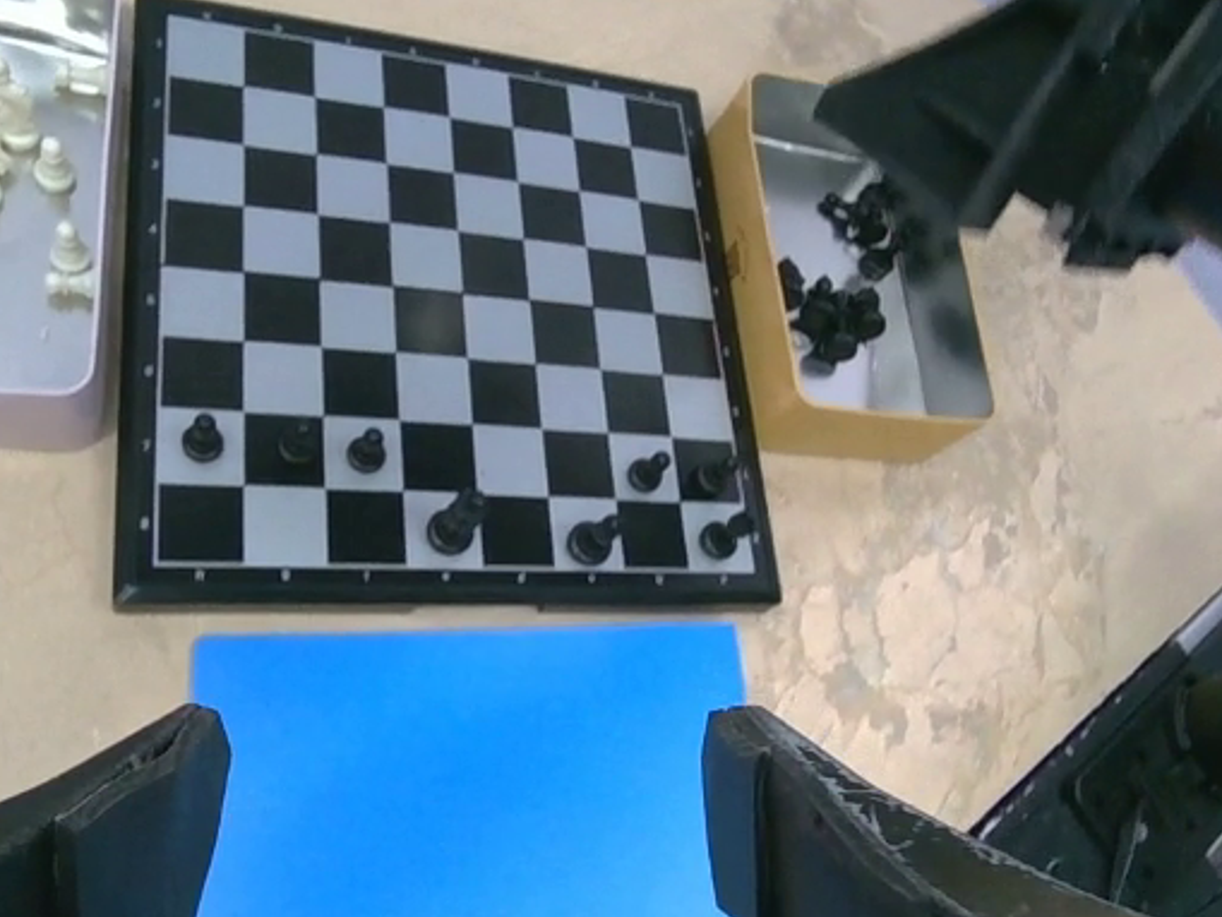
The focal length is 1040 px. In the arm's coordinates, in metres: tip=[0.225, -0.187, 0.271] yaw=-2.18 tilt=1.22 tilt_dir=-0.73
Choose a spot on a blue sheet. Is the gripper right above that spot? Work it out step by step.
Blue sheet: pixel (454, 915)
Going straight down, the gripper lands at: (290, 862)
Offset right in the image ≈ 0.061 m
Offset up in the image ≈ -0.018 m
Image right, in the arm's axes = (cos(yaw), sin(yaw)) = (cos(-2.18), sin(-2.18)) = (-0.572, -0.820)
Image up, in the arm's axes = (-sin(yaw), cos(yaw)) = (0.820, -0.572)
Move = offset right × image right + offset up × image up = 0.061 × (-0.572, -0.820) + (-0.018) × (0.820, -0.572) = (-0.050, -0.040) m
Goal = tip + move = (0.225, -0.187) + (-0.050, -0.040) = (0.175, -0.227) m
Length of the move = √((-0.050)² + (-0.040)²) = 0.064 m
Lined up (within 0.02 m)? 0.064 ≥ 0.02, so no
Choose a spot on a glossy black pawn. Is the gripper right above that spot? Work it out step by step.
Glossy black pawn: pixel (200, 438)
Going straight down, the gripper lands at: (290, 862)
Offset right in the image ≈ -0.049 m
Offset up in the image ≈ 0.149 m
Image right, in the arm's axes = (cos(yaw), sin(yaw)) = (cos(-2.18), sin(-2.18)) = (-0.572, -0.820)
Image up, in the arm's axes = (-sin(yaw), cos(yaw)) = (0.820, -0.572)
Move = offset right × image right + offset up × image up = -0.049 × (-0.572, -0.820) + 0.149 × (0.820, -0.572) = (0.150, -0.045) m
Goal = tip + move = (0.225, -0.187) + (0.150, -0.045) = (0.375, -0.232) m
Length of the move = √(0.150² + (-0.045)²) = 0.157 m
Lined up (within 0.02 m)? 0.157 ≥ 0.02, so no
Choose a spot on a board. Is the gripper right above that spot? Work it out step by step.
Board: pixel (428, 270)
Going straight down, the gripper lands at: (290, 862)
Offset right in the image ≈ 0.037 m
Offset up in the image ≈ 0.250 m
Image right, in the arm's axes = (cos(yaw), sin(yaw)) = (cos(-2.18), sin(-2.18)) = (-0.572, -0.820)
Image up, in the arm's axes = (-sin(yaw), cos(yaw)) = (0.820, -0.572)
Move = offset right × image right + offset up × image up = 0.037 × (-0.572, -0.820) + 0.250 × (0.820, -0.572) = (0.184, -0.173) m
Goal = tip + move = (0.225, -0.187) + (0.184, -0.173) = (0.409, -0.360) m
Length of the move = √(0.184² + (-0.173)²) = 0.253 m
Lined up (within 0.02 m)? 0.253 ≥ 0.02, so no
